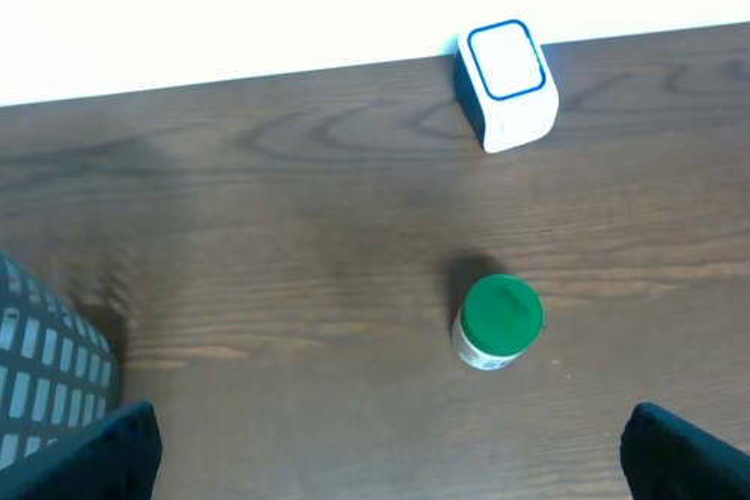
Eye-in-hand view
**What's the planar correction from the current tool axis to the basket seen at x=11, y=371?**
Left 22.4 cm, then down 11.6 cm.

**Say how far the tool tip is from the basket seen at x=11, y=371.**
29.7 cm.

